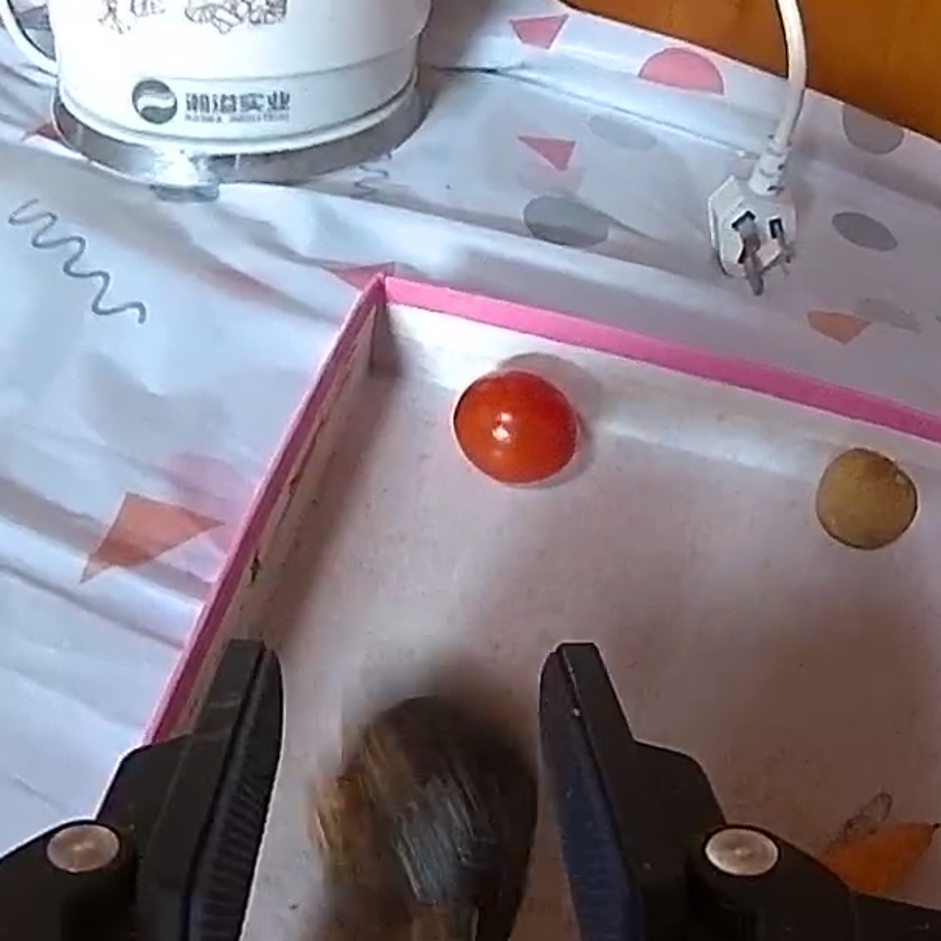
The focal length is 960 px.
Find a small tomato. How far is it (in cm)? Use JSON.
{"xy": [517, 427], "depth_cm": 22.9}
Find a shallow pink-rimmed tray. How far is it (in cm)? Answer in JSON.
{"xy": [660, 351], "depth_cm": 24.5}
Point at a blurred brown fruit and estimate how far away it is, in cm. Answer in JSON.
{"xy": [429, 823], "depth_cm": 16.5}
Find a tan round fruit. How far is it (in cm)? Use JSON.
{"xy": [867, 494], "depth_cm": 22.5}
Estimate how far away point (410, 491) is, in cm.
23.5
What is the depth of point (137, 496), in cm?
22.9
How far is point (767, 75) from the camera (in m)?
0.384
